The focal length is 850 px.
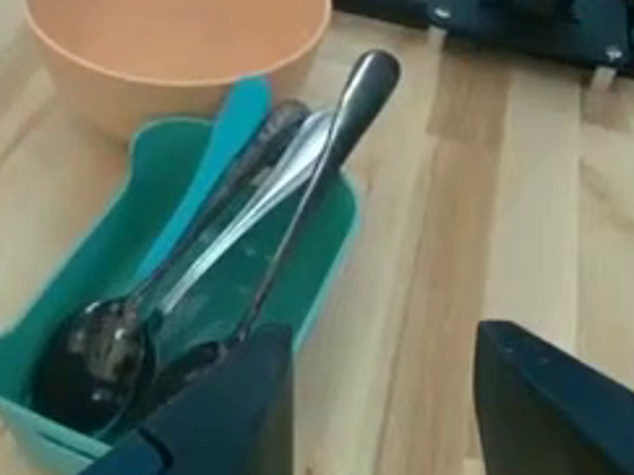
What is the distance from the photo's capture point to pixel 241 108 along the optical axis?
1.185 ft

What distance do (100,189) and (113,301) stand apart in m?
0.10

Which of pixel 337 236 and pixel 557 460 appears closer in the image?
pixel 557 460

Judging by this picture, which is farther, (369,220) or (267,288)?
(369,220)

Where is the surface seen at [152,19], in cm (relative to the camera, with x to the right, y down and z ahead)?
(-9.1, -12.1, 46.6)

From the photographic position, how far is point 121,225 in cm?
36.4

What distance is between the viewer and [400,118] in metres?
0.48

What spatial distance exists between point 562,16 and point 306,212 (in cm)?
26.6

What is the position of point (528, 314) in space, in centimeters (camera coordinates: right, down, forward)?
(9.9, 3.6, 39.7)

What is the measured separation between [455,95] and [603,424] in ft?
1.46

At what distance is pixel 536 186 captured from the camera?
458 millimetres

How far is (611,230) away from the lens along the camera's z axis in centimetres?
44.1

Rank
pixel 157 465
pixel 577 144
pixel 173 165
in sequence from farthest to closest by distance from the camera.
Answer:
pixel 577 144, pixel 173 165, pixel 157 465

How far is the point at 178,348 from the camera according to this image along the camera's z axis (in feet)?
1.13

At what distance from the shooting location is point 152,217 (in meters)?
0.38

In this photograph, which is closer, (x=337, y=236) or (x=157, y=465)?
(x=157, y=465)

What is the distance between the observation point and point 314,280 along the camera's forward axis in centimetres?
34.5

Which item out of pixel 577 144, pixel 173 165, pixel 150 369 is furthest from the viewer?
pixel 577 144

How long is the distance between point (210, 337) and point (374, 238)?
0.11 m

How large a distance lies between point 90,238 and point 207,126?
70 millimetres

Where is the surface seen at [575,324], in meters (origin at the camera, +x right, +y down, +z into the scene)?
(0.121, 0.041, 0.395)

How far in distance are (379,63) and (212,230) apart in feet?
0.33

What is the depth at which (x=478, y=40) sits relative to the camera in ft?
1.71
